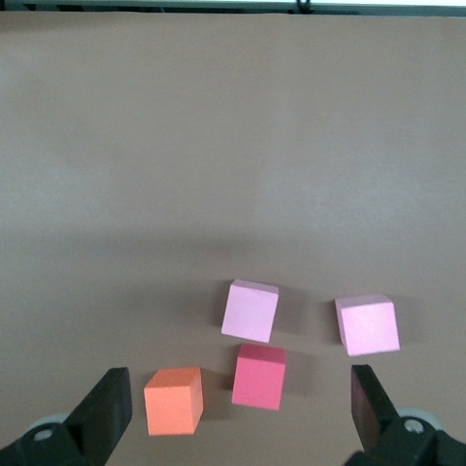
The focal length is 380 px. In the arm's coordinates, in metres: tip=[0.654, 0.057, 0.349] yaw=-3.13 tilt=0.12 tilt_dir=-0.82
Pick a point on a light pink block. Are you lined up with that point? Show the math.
Light pink block: pixel (251, 301)
Going straight down, the gripper lands at: (277, 270)
Gap right in the picture ≈ -0.029 m
Gap up in the picture ≈ -0.030 m
Picture right, in the arm's axes = (cos(yaw), sin(yaw)) = (cos(-3.13), sin(-3.13)) = (-1.000, -0.012)
Picture up, in the arm's axes = (-sin(yaw), cos(yaw)) = (0.012, -1.000)
Move = gap right × picture right + gap up × picture up = -0.029 × (-1.000, -0.012) + (-0.030) × (0.012, -1.000) = (0.029, 0.030) m
Goal = tip + move = (0.654, 0.057) + (0.029, 0.030) = (0.683, 0.087) m
Distance to move = √(0.029² + 0.030²) = 0.042 m
Lined up (within 0.02 m)? 0.042 ≥ 0.02, so no
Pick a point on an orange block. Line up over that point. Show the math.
Orange block: pixel (174, 398)
Going straight down, the gripper lands at: (277, 270)
Gap right in the picture ≈ -0.129 m
Gap up in the picture ≈ -0.153 m
Picture right, in the arm's axes = (cos(yaw), sin(yaw)) = (cos(-3.13), sin(-3.13)) = (-1.000, -0.012)
Picture up, in the arm's axes = (-sin(yaw), cos(yaw)) = (0.012, -1.000)
Move = gap right × picture right + gap up × picture up = -0.129 × (-1.000, -0.012) + (-0.153) × (0.012, -1.000) = (0.127, 0.155) m
Goal = tip + move = (0.654, 0.057) + (0.127, 0.155) = (0.781, 0.212) m
Distance to move = √(0.127² + 0.155²) = 0.200 m
Already lined up (within 0.02 m)? 0.200 ≥ 0.02, so no
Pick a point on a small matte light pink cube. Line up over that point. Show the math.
Small matte light pink cube: pixel (366, 317)
Going straight down, the gripper lands at: (277, 270)
Gap right in the picture ≈ 0.109 m
Gap up in the picture ≈ -0.050 m
Picture right, in the arm's axes = (cos(yaw), sin(yaw)) = (cos(-3.13), sin(-3.13)) = (-1.000, -0.012)
Picture up, in the arm's axes = (-sin(yaw), cos(yaw)) = (0.012, -1.000)
Move = gap right × picture right + gap up × picture up = 0.109 × (-1.000, -0.012) + (-0.050) × (0.012, -1.000) = (-0.110, 0.049) m
Goal = tip + move = (0.654, 0.057) + (-0.110, 0.049) = (0.544, 0.106) m
Distance to move = √((-0.110)² + 0.049²) = 0.120 m
Already lined up (within 0.02 m)? 0.120 ≥ 0.02, so no
